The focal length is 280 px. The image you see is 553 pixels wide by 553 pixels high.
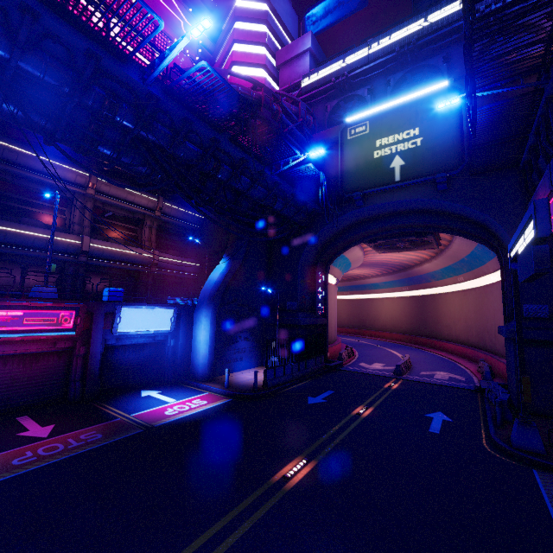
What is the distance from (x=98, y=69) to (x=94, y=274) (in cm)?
1472

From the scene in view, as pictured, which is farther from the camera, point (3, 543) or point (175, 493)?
point (175, 493)

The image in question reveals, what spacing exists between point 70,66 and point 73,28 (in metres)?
1.44

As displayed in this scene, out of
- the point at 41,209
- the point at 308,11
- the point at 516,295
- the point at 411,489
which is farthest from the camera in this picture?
the point at 308,11

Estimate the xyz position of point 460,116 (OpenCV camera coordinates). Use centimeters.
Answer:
(1078, -941, 1623)

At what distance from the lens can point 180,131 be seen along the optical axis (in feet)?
37.5

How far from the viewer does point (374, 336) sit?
5303 cm

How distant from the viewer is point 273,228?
20.2 meters

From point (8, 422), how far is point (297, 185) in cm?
1808

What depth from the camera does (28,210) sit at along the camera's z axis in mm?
17062

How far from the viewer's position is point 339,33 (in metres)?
33.2

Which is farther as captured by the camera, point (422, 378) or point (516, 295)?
point (422, 378)

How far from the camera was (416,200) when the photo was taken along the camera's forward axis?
1777 centimetres

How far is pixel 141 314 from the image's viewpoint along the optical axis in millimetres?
15773

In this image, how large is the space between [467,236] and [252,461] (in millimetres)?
20217

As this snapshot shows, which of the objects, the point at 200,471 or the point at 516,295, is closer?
the point at 200,471

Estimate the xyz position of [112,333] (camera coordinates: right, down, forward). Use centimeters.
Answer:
(-862, 298, 1455)

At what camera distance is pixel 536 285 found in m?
14.0

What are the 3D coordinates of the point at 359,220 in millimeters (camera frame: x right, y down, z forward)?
(6514, -4400, 21828)

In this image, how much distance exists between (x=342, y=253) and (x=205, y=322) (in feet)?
46.4

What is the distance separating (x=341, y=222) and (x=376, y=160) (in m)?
4.87

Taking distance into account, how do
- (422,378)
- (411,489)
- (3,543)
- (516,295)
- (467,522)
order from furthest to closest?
1. (422,378)
2. (516,295)
3. (411,489)
4. (467,522)
5. (3,543)

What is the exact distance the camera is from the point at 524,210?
14.6 metres
